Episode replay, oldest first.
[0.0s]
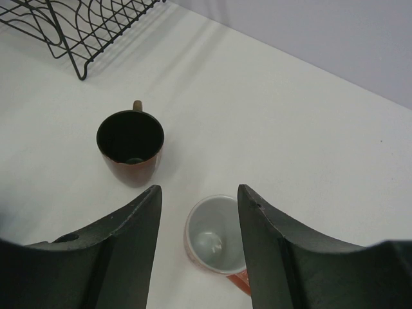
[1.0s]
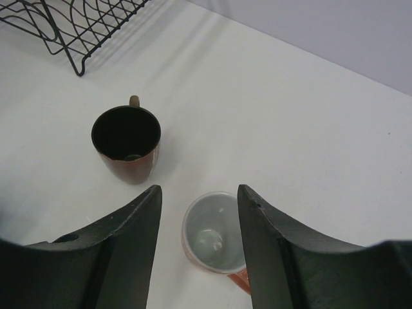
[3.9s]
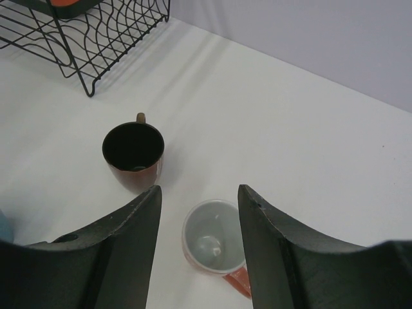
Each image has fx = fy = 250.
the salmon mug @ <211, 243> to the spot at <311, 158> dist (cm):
21.5
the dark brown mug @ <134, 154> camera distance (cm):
32.3
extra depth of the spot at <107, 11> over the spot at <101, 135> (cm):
16.0
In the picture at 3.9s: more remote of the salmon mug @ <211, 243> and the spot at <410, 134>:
spot at <410, 134>
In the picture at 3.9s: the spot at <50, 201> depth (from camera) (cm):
31.6
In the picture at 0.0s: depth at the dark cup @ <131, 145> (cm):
30.6
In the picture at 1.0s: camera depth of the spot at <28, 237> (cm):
26.6
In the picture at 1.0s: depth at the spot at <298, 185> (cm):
34.6
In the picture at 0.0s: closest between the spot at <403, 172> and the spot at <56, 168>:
spot at <56, 168>
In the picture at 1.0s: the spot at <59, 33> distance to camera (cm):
31.3
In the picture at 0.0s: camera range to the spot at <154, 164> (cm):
26.9
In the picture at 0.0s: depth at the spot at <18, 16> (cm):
43.5
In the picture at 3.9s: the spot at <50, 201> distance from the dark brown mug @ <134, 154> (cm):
12.1
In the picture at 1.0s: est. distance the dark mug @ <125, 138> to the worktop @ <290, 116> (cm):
26.0
